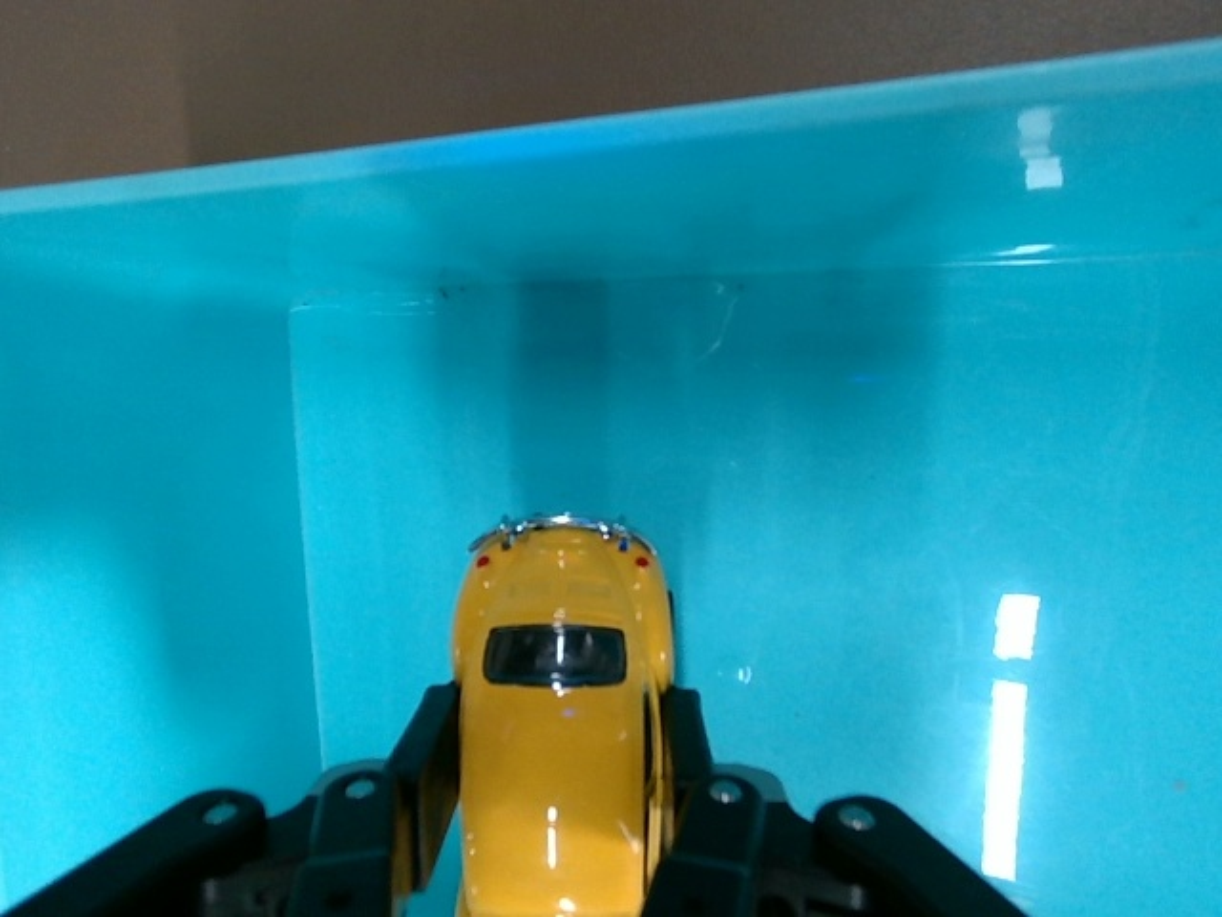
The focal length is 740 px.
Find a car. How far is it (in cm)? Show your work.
Position in the image: (562, 619)
Opposite edges: (459, 715), (661, 715)
Apparent size = 661 - 459 = 202 px
Real size ≈ 3.8 cm
Distance from the camera = focal length × real size / apparent size = 740 × 3.8 / 202 = 13.9 cm
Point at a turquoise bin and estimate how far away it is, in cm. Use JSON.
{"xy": [875, 344], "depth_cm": 18.5}
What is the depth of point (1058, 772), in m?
0.18
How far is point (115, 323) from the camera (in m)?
0.19
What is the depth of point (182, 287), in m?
0.21
